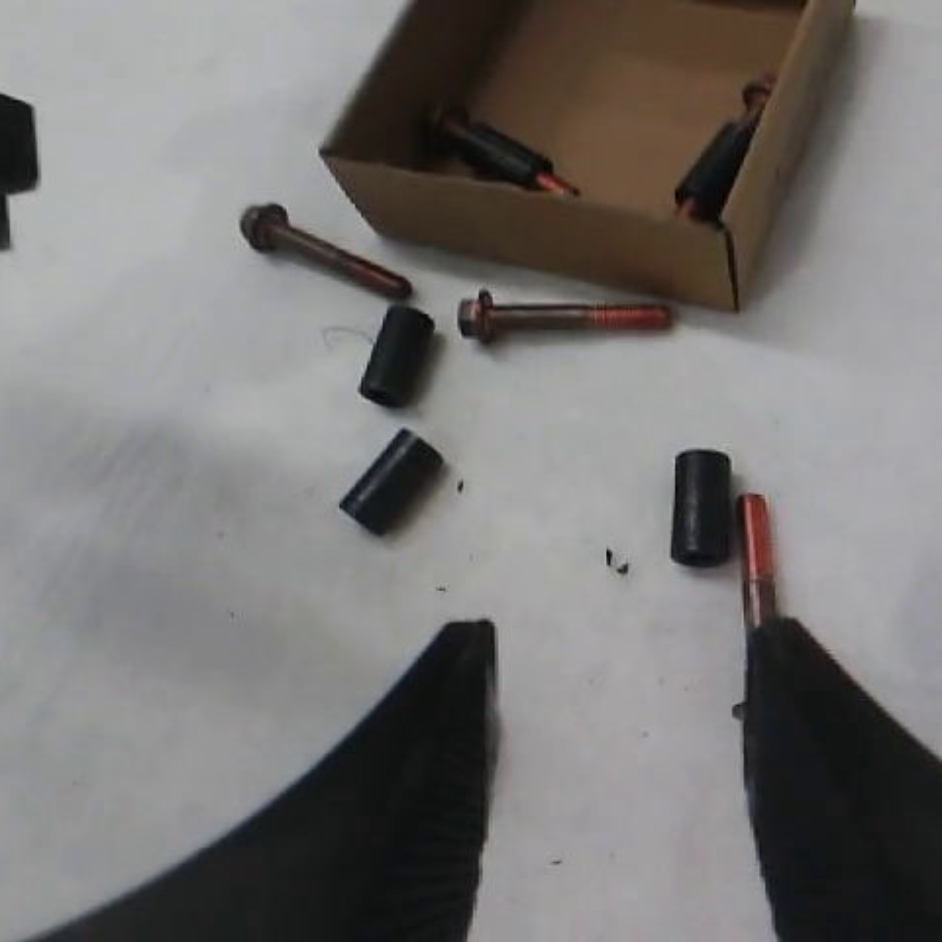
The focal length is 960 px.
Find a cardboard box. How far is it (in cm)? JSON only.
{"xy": [617, 87], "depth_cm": 38.3}
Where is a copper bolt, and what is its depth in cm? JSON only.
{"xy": [752, 599], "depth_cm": 27.7}
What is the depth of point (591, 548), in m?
0.302
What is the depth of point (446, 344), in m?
0.346
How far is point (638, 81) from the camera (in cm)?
38.3
